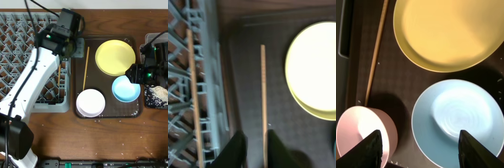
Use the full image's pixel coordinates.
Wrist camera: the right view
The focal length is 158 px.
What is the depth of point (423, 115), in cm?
23.8
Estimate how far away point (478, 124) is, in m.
0.23
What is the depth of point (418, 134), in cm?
22.6
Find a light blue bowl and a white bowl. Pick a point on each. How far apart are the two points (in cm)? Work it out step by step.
Light blue bowl: pixel (459, 122), depth ≈ 24.1 cm
White bowl: pixel (364, 130), depth ≈ 31.5 cm
Gap across the image ≈ 17.5 cm
Depth gap = 31.5 − 24.1 = 7.4 cm
Straight-line distance = √(gap across the image² + depth gap²) = √(17.5² + 7.4²) = 19.0 cm
